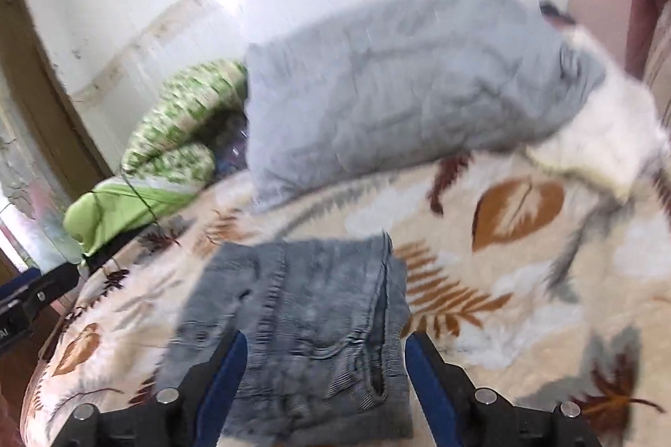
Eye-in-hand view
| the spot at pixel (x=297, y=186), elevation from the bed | 2.3 centimeters |
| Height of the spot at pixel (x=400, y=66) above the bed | 16.3 centimeters |
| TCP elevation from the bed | 12.9 centimeters |
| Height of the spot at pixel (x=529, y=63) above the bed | 15.4 centimeters |
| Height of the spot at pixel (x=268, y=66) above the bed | 22.7 centimeters |
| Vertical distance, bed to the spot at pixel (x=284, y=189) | 2.4 centimeters |
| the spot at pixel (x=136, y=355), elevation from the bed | 0.0 centimeters |
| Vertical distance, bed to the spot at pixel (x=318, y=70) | 18.8 centimeters |
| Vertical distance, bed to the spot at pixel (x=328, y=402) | 3.6 centimeters |
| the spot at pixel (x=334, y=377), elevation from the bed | 5.1 centimeters |
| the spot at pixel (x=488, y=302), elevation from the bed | 0.0 centimeters |
